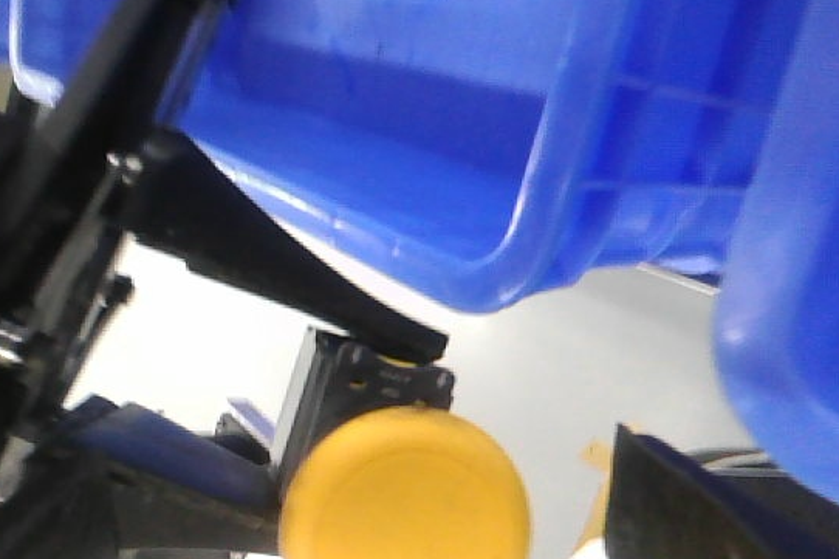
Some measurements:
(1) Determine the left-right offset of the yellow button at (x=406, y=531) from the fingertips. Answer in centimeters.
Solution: right: 0.7 cm
